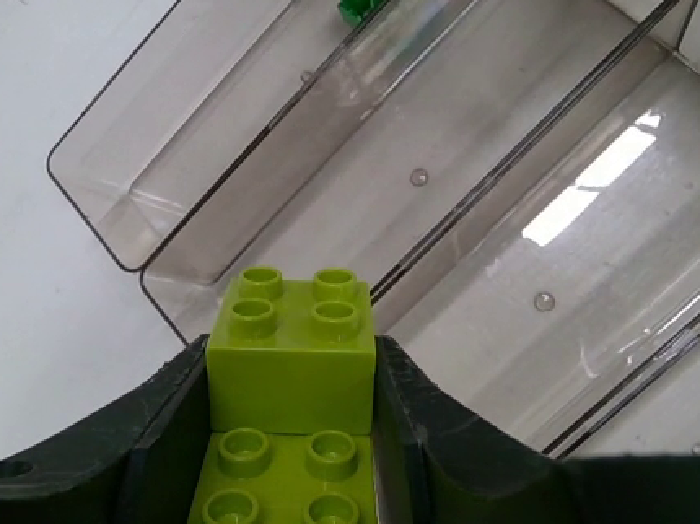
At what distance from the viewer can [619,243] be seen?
263mm

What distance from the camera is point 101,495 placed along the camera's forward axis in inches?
2.61

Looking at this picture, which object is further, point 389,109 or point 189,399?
point 389,109

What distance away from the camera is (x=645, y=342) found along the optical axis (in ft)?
0.837

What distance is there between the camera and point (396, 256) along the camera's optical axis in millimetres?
290

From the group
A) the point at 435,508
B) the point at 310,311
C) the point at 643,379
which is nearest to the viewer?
the point at 435,508

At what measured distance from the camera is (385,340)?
5.44 inches

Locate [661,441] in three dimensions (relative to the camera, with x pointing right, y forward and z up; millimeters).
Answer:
(120, 249, -70)

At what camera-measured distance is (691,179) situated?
0.258 metres

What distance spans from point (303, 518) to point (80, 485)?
0.138ft

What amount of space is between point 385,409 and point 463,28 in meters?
0.231

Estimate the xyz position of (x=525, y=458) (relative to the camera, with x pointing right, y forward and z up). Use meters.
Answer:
(0.021, 0.078, -0.024)

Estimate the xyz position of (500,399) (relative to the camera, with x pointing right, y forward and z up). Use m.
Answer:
(0.063, 0.268, -0.058)

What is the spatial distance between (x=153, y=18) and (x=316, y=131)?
0.468 ft

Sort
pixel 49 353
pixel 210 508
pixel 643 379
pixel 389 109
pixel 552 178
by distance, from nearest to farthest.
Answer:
pixel 210 508
pixel 643 379
pixel 552 178
pixel 389 109
pixel 49 353

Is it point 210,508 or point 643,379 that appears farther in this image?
point 643,379

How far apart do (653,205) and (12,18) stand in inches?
14.71

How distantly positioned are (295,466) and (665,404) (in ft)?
0.634

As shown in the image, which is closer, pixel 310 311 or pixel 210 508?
pixel 210 508

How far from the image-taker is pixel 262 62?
324 millimetres

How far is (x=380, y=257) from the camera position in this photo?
29.2 cm

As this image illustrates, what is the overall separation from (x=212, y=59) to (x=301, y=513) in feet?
0.936

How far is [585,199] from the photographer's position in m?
0.269
